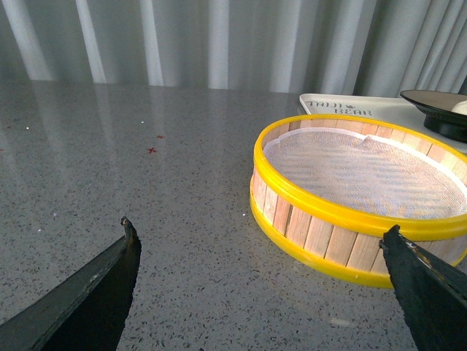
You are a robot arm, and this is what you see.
How much does the wrist need to advance for the fingertips to be even with the yellow-rimmed wooden steamer basket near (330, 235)? -> around 9.4 centimeters
Would you say the yellow-rimmed wooden steamer basket is left or right of the gripper? -> right
